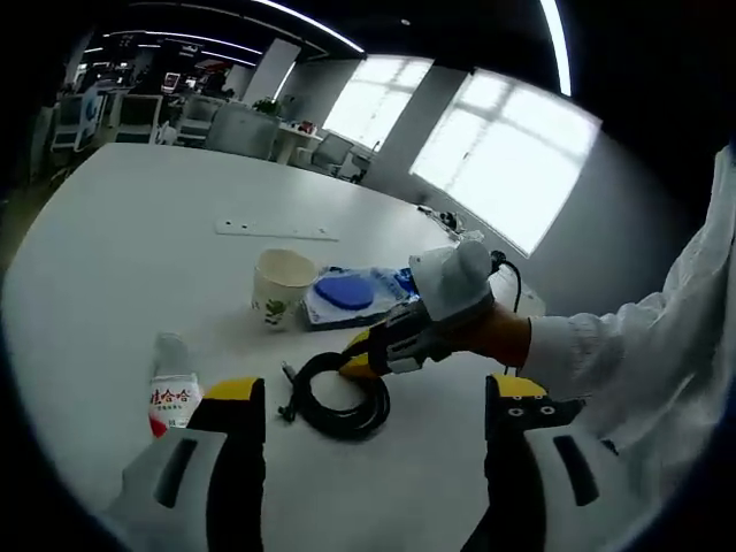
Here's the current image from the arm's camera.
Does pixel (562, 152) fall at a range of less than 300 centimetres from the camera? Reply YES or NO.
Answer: YES.
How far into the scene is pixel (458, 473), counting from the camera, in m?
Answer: About 0.207 metres.
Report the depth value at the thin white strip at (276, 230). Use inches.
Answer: About 18.3 inches.
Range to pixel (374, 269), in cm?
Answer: About 48.9 centimetres.
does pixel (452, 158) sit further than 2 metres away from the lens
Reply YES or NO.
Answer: YES.
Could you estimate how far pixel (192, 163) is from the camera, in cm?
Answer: About 51.5 centimetres.
